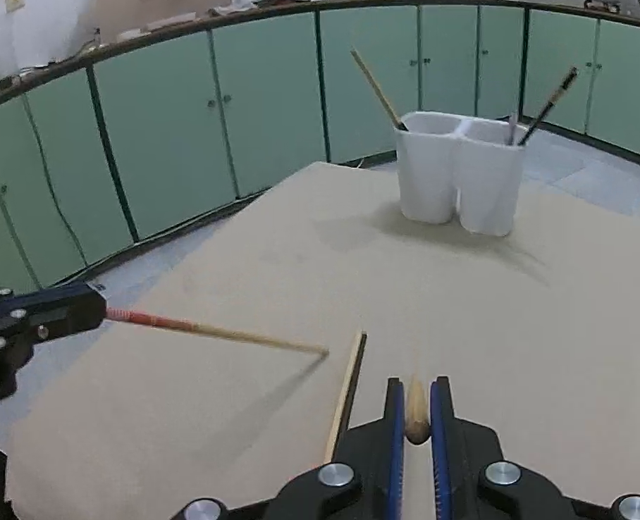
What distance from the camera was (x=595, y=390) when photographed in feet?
0.933

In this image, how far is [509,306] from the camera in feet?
1.257

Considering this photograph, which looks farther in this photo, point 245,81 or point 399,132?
point 245,81

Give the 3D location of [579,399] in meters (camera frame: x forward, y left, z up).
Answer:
(0.282, -0.199, -0.110)

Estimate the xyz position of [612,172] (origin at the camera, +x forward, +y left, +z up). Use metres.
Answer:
(1.715, -1.385, 0.447)

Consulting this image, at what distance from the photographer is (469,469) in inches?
3.14

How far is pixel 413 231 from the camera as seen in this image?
1.687ft

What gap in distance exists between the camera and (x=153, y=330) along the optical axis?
1.410 feet

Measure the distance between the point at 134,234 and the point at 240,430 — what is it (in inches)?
55.44

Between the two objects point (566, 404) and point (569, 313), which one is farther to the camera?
point (569, 313)

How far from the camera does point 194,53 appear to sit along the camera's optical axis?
1362 mm

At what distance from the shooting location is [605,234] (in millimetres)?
459

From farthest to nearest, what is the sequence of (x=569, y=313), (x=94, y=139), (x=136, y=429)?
(x=94, y=139) > (x=569, y=313) > (x=136, y=429)

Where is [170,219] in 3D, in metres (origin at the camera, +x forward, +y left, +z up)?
(1.601, 0.583, 0.156)

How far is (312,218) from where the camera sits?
1.872 ft

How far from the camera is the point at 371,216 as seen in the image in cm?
55.6

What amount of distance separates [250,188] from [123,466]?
150.8 cm

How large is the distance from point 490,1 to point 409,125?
195.6 cm

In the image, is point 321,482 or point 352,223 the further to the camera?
point 352,223

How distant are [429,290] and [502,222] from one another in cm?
13.7

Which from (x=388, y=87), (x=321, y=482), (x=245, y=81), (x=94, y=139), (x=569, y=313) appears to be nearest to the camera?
(x=321, y=482)

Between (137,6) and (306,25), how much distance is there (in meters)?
0.675

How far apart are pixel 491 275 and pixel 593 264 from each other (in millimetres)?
125
